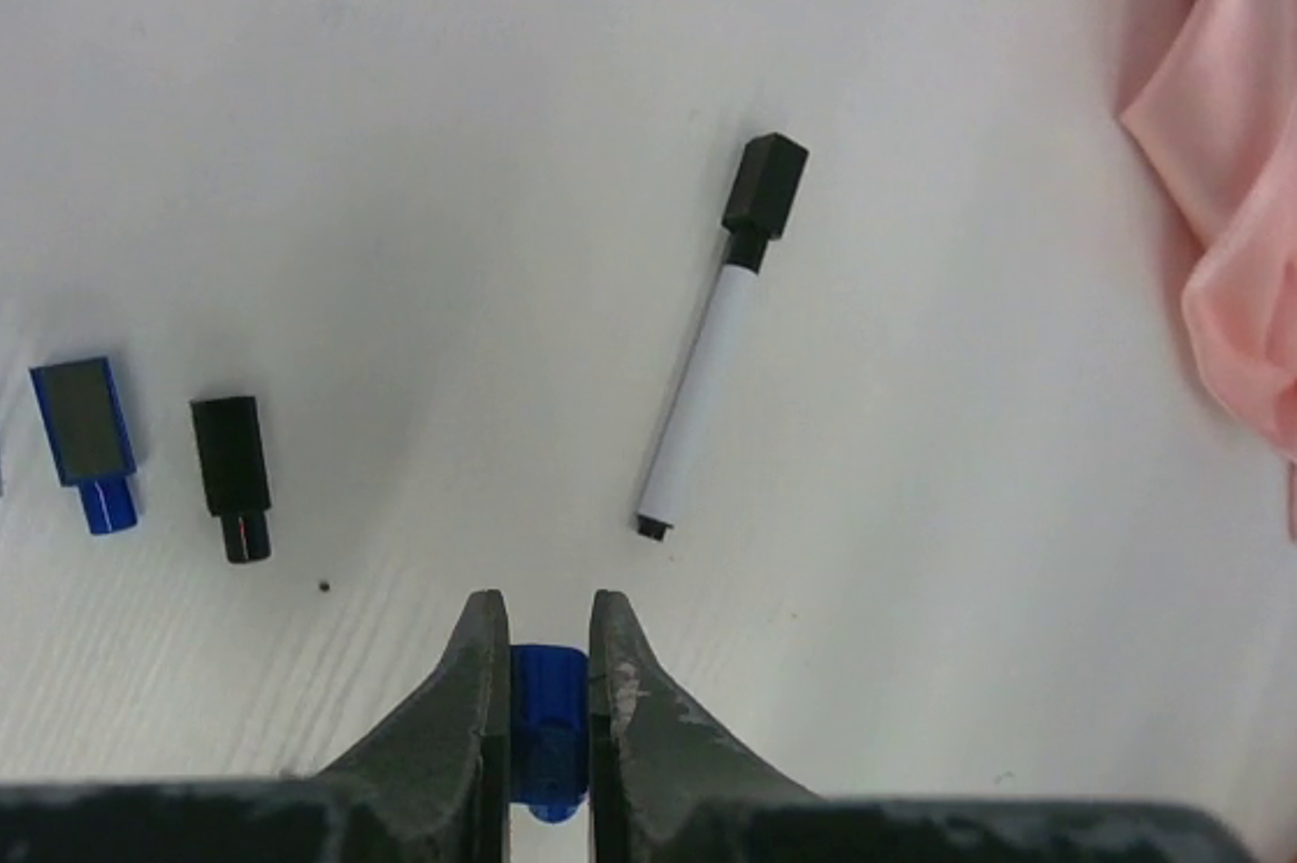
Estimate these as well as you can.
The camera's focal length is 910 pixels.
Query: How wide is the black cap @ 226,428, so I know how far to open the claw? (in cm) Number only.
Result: 1.1
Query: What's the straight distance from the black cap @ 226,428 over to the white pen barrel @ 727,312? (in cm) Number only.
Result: 12.3
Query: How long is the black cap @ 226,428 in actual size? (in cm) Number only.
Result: 3.3
